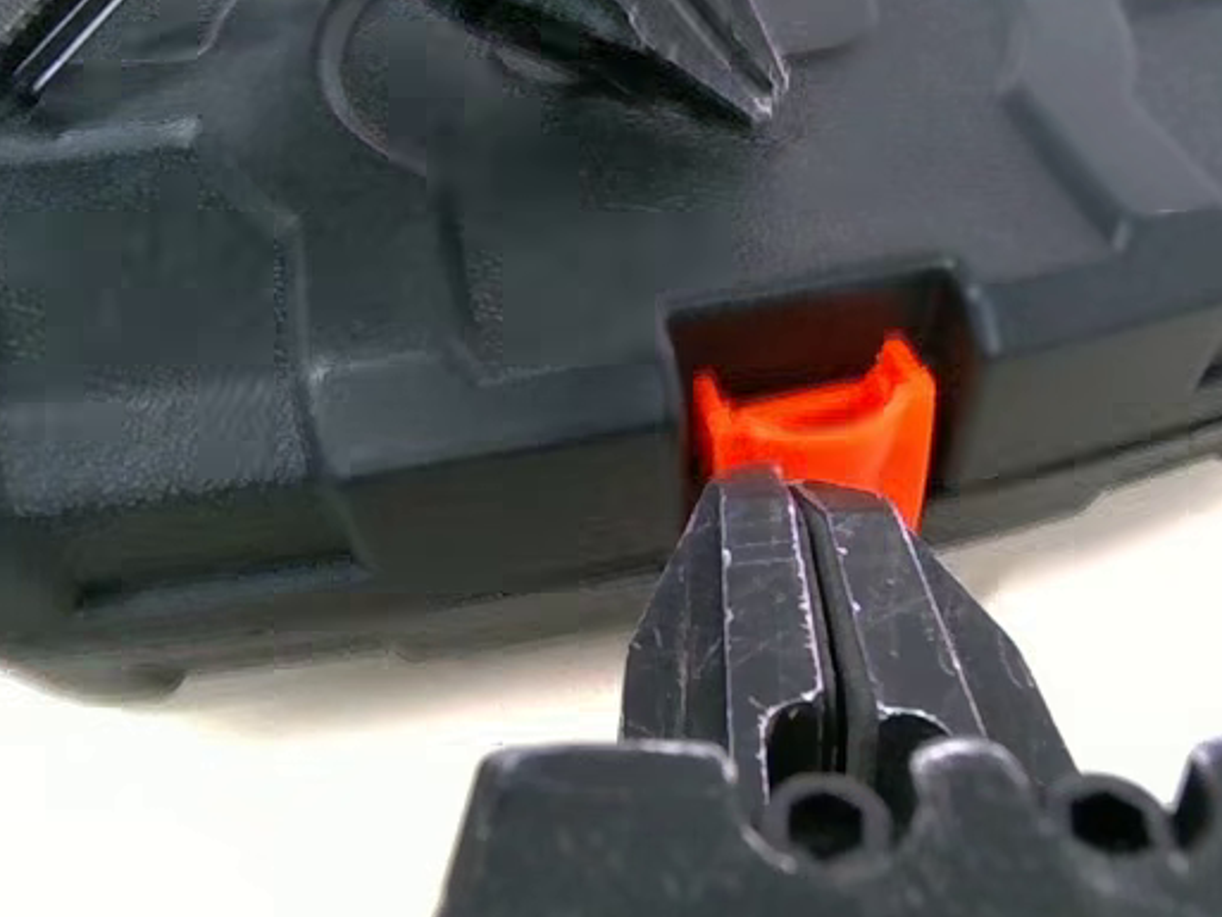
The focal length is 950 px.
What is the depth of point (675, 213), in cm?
11.7
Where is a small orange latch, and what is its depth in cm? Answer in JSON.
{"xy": [813, 420], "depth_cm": 11.6}
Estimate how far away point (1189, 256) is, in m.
0.115
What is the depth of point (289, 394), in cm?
10.2
